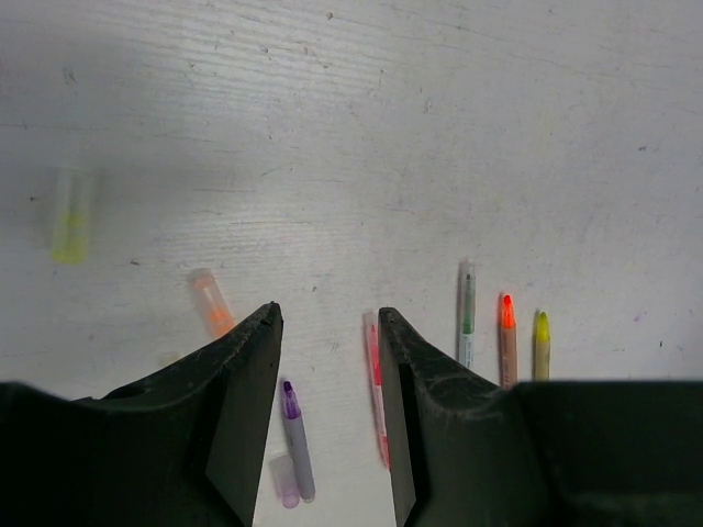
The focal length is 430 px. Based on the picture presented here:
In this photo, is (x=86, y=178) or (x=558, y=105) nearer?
(x=86, y=178)

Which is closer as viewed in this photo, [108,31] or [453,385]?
[453,385]

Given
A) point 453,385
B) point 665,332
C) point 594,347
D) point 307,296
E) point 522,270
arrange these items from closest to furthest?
1. point 453,385
2. point 307,296
3. point 522,270
4. point 594,347
5. point 665,332

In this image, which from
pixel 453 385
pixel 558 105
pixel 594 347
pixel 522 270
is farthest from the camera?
pixel 594 347

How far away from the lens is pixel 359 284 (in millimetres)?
260

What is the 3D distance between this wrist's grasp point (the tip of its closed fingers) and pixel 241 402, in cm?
6.0

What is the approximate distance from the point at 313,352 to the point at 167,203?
0.403ft

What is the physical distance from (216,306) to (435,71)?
17.0cm

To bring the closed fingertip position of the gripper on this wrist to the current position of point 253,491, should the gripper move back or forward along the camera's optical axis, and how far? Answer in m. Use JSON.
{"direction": "back", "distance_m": 0.042}

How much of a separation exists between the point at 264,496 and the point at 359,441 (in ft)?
0.247

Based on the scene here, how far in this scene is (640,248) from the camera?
14.39 inches

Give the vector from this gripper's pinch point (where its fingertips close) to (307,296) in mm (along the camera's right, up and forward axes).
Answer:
(-16, 0, 99)

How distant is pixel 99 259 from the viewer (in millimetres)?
196

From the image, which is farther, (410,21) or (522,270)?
(522,270)

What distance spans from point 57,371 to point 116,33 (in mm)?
156

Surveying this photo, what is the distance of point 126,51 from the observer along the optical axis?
171 mm

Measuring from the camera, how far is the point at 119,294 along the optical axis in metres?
0.205

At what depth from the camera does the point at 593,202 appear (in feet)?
1.046

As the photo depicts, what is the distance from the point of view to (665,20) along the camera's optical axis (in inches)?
11.03

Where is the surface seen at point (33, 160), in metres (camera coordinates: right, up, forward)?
(-0.125, 0.043, 0.172)

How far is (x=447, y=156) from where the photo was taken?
0.252 metres

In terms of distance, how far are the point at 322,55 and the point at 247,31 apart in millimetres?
36

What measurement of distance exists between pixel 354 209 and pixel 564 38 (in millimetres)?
163

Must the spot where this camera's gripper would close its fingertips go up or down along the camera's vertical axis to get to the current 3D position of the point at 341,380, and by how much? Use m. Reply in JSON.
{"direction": "down", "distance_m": 0.057}

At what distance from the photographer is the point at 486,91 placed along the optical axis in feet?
0.806

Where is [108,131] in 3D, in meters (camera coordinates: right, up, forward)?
(-0.098, 0.057, 0.179)

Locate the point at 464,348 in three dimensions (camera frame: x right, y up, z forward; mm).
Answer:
(87, -58, 310)
